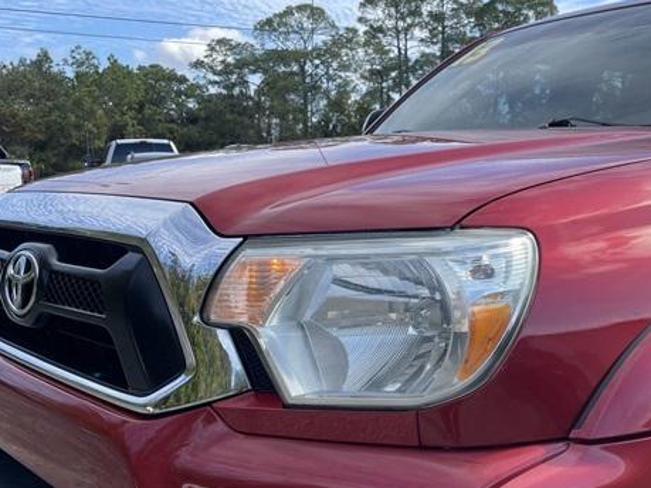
**Question:** Find the distance between the chrome trim strip @ 175,277 and the camera. (Unit: meters) No need to be exact. Number only.
**Answer:** 2.1

**Question:** Find the distance between the black grille insert @ 80,308 and the camera. (Unit: meters) No need to be exact. Number only.
**Answer:** 2.3

**Question:** Find the distance between the clear headlight housing @ 377,312 and the camera. (Unit: meters) No need to be exact. Number only.
**Answer:** 2.0

**Question:** Find the distance between the truck hood @ 382,173 and the camera. (Unit: meters) No need to be exact. Number only.
**Answer:** 2.2

**Question:** Find the distance between the spot at 488,487 and the camera. (Unit: meters) No need to be exact. Number only.
**Answer:** 1.8

